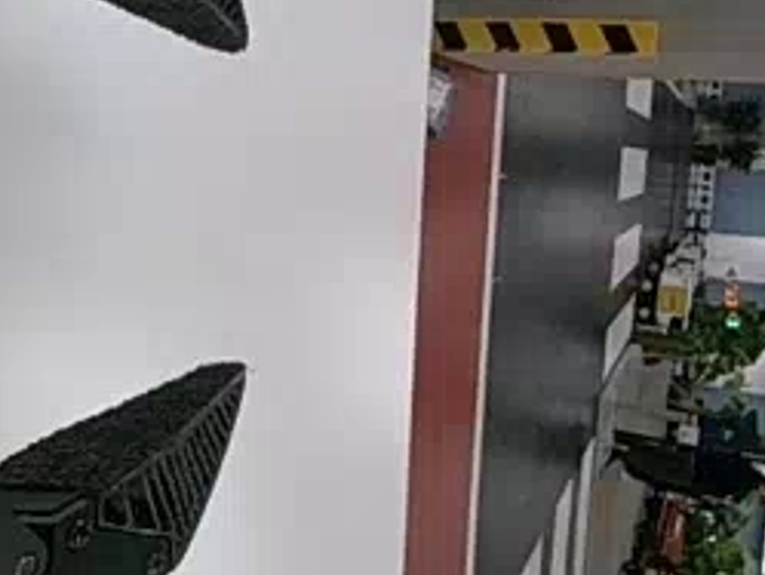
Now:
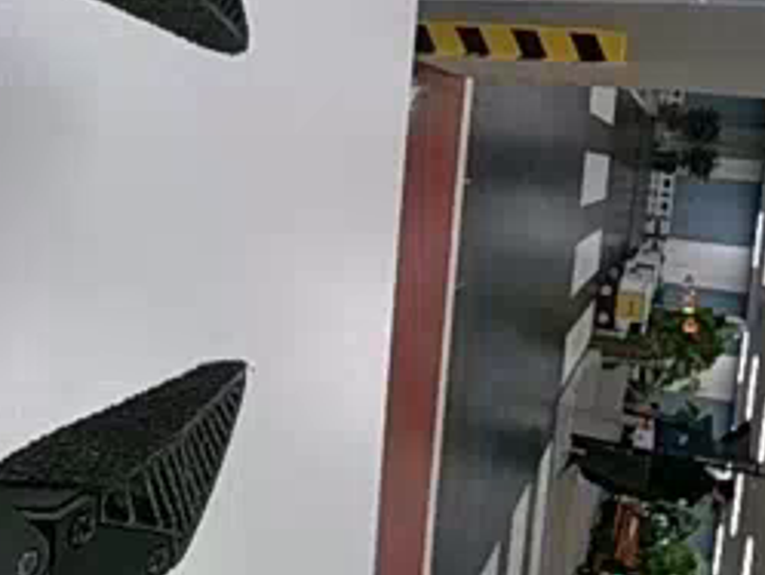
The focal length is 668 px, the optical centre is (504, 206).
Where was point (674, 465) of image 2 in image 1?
[720, 461]
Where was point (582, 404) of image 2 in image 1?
[624, 400]
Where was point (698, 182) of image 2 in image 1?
[739, 175]
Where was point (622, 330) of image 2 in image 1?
[663, 325]
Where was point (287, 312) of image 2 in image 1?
[309, 294]
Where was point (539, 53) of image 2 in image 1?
[570, 46]
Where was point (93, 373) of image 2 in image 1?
[120, 346]
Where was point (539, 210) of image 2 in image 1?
[575, 206]
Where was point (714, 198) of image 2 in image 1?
[755, 190]
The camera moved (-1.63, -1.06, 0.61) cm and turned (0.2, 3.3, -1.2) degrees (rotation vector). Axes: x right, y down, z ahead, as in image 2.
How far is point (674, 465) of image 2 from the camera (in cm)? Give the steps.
Same point in image 1: (720, 461)
Lens distortion: small
Corrected for the turn = (720, 461) rotated by (-0.2, -3.3, 1.2) degrees = (673, 463)
Shift in y = 463 - 465 = -2 px, too small to triangulate
Depth by eye ~ 653.3 cm
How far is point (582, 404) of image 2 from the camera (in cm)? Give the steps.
Same point in image 1: (624, 400)
Lens distortion: small
Corrected for the turn = (624, 400) rotated by (-0.2, -3.3, 1.2) degrees = (581, 403)
Shift in x = 581 - 582 = -1 px, too small to triangulate
Depth by eye ~ 771.5 cm
